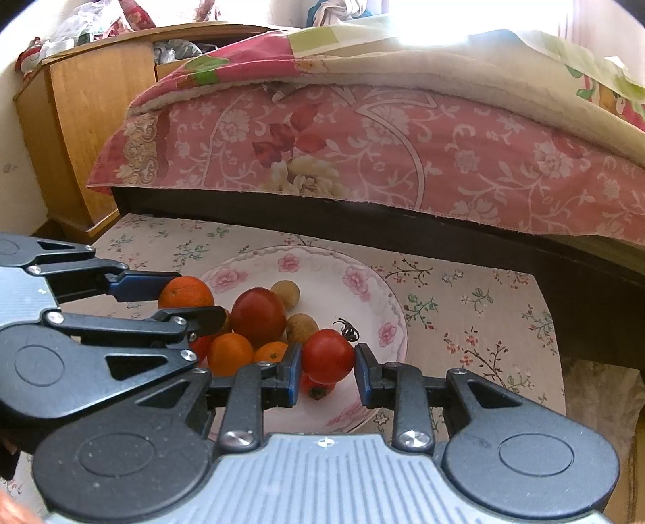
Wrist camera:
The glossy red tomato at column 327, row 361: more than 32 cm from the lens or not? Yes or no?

no

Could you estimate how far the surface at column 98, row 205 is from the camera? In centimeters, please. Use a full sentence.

The estimated depth of the surface at column 98, row 205 from the camera is 64.5 cm.

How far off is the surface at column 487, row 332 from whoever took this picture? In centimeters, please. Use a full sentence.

The distance between the lens and the surface at column 487, row 332 is 22.8 cm.

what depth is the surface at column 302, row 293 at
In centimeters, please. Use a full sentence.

The surface at column 302, row 293 is at a depth of 26.0 cm.

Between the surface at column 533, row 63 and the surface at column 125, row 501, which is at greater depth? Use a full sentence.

Of the surface at column 533, row 63 and the surface at column 125, row 501, the camera is farther from the surface at column 533, row 63.

